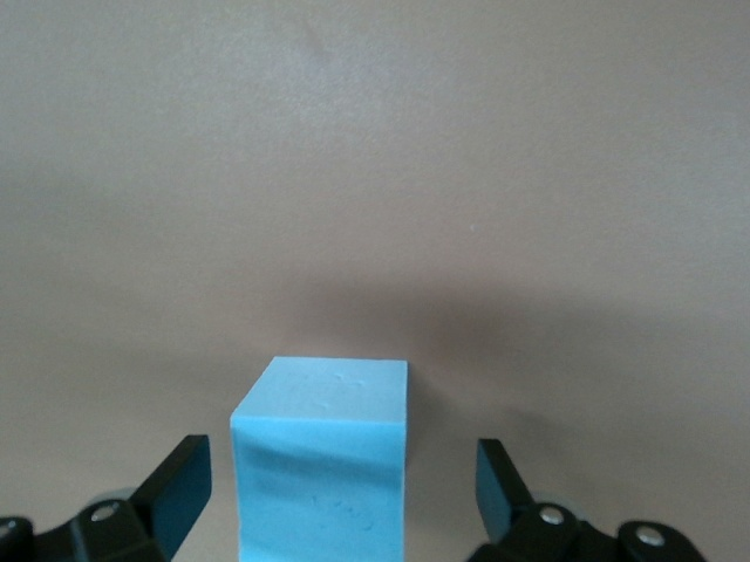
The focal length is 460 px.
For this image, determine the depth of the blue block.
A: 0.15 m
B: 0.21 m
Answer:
A: 0.15 m
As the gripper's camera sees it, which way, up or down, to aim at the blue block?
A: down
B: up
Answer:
B: up
